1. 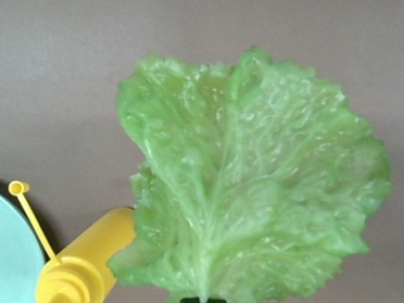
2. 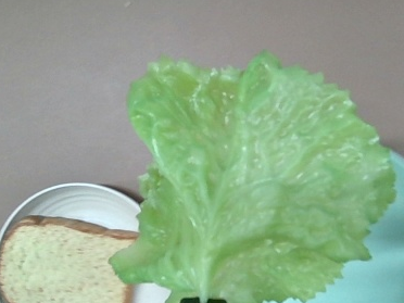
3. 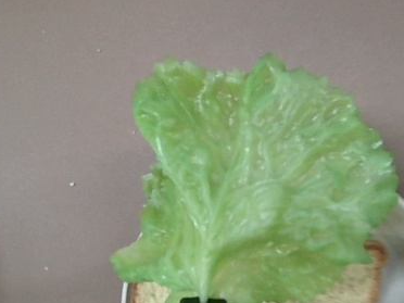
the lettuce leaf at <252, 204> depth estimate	14.6 cm
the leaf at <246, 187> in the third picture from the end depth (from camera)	15.7 cm
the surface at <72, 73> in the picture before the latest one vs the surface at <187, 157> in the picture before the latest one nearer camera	The surface at <187, 157> in the picture before the latest one
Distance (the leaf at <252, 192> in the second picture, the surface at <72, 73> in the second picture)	35.5 cm
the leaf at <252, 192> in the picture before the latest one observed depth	15.5 cm
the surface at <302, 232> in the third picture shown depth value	14.7 cm
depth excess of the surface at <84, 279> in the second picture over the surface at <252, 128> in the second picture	27.3 cm
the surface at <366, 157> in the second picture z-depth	15.4 cm
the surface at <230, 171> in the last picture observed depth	15.0 cm
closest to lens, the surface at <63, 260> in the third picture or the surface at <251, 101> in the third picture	The surface at <251, 101> in the third picture
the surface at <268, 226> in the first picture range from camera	15.6 cm
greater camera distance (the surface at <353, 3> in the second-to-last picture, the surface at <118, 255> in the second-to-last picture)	The surface at <353, 3> in the second-to-last picture
